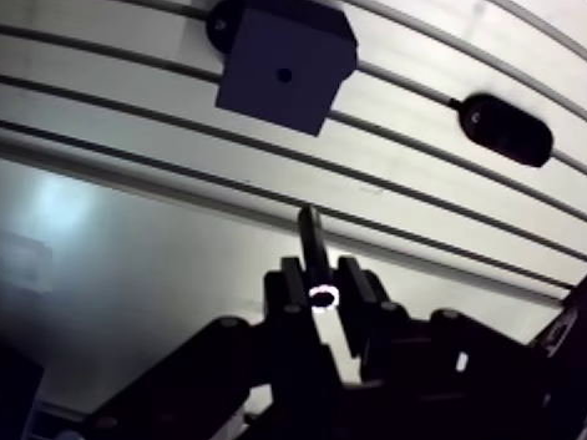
which one closer to camera, the point at <340, 337> or the point at <333, 114>? Tell me briefly.
Answer:
Closer: the point at <333, 114>
Of the point at <21, 34> and the point at <8, 259>, which sits deeper in the scene? Tell me briefly.
Answer:
The point at <8, 259> is deeper.
how far the point at <333, 114> from the point at <516, 105>
Tell me briefly.
Answer:
They're about 0.168 meters apart.
